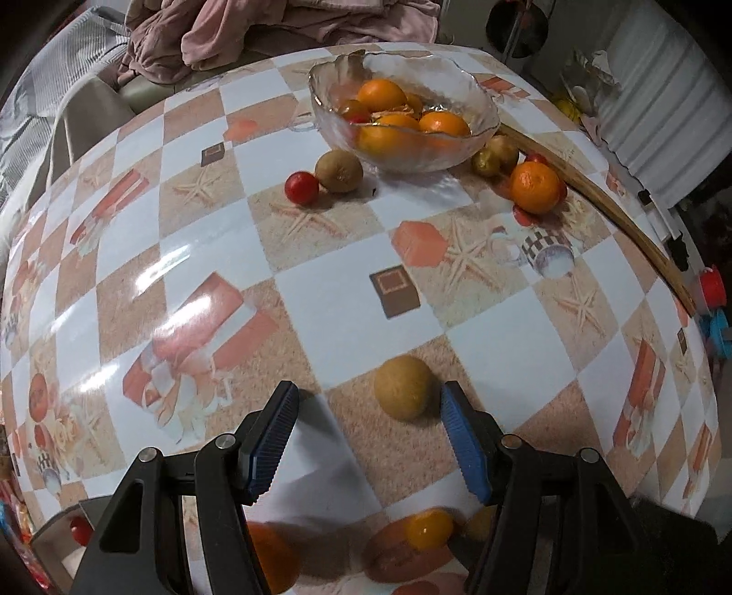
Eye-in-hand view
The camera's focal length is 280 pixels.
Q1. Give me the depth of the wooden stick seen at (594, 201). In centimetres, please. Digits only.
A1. 17.5

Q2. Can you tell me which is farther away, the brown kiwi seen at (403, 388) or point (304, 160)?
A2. point (304, 160)

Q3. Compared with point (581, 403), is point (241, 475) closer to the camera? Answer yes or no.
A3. yes

